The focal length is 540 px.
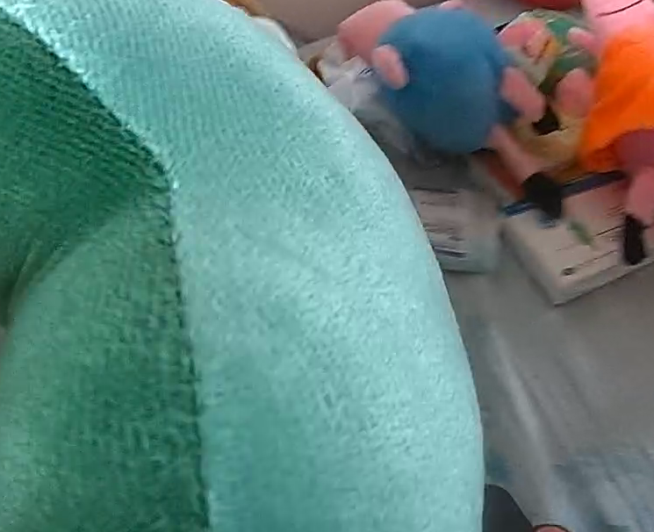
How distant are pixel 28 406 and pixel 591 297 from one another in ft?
1.072

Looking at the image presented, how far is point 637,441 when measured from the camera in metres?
0.252

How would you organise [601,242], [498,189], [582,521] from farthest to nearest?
[498,189] → [601,242] → [582,521]

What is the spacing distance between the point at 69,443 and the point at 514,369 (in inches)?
10.76

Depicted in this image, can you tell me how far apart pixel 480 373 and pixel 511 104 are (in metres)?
0.171

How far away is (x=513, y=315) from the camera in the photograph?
0.312m

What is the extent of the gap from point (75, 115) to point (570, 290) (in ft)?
1.000

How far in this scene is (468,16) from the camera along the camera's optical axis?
0.335 m

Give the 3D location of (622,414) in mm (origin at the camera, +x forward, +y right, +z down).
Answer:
(263, 170, 79)

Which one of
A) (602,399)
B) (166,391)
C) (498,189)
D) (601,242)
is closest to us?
(166,391)

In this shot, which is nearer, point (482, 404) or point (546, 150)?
point (482, 404)

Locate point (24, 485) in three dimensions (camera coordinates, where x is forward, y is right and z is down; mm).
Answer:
(55, -37, 28)

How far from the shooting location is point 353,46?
0.370 metres

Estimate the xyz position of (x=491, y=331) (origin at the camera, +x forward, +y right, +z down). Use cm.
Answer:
(30.6, 9.7, 3.7)

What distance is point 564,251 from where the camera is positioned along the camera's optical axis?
12.40 inches

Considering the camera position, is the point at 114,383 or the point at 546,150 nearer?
the point at 114,383

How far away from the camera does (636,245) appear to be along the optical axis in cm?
29.7

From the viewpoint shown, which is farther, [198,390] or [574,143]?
[574,143]

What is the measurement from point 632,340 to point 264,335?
30.2cm

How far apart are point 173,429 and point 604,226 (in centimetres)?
33.2

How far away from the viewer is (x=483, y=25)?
332 millimetres

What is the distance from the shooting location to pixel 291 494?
0.189ft

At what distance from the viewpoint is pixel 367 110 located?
33.6 cm
